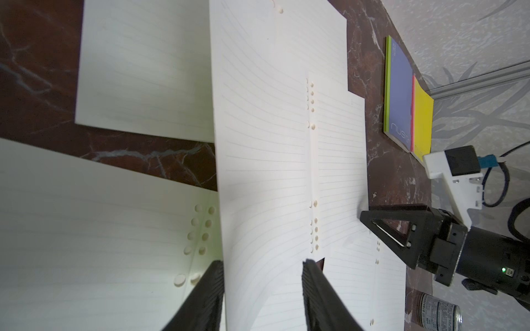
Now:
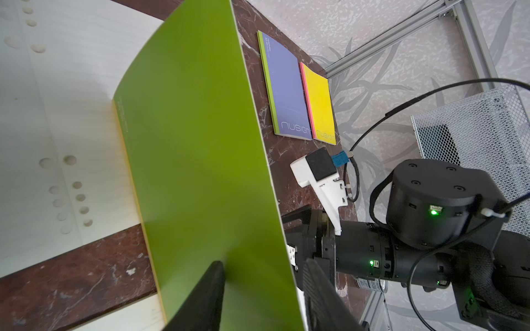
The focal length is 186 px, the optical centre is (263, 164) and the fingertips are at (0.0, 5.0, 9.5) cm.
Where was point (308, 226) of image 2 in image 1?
[431, 212]
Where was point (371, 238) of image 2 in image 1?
[508, 247]
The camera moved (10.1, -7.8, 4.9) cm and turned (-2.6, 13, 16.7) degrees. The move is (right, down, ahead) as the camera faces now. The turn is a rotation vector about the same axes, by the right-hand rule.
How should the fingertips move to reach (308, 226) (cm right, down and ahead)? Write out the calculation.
Same point in image 1: (431, 212)
Lens distortion: small
With the camera's turn undone = (431, 212) rotated by (2.6, -13, -16.7) degrees = (370, 160)
Shift in y = 160 − 226 = -66 px
Pixels from centre = 160 − 164 = -4 px
Depth = (focal length × move down − pixels from centre × move ahead) / shift = (186 × (-7.8) − (-4) × 4.9) / (-66) = (-1450.8 − (-19.6)) / (-66) = -1431.2 / (-66) = 21.7 cm
Right of the camera ≈ 5.2 cm
Down from the camera ≈ 6.7 cm
Offset = (right, down, depth) − fingertips = (5.2, 6.7, 21.7) − (0.0, 5.0, 9.5) = (5.2, 1.7, 12.2) cm
Is that point where the fingertips would close? no
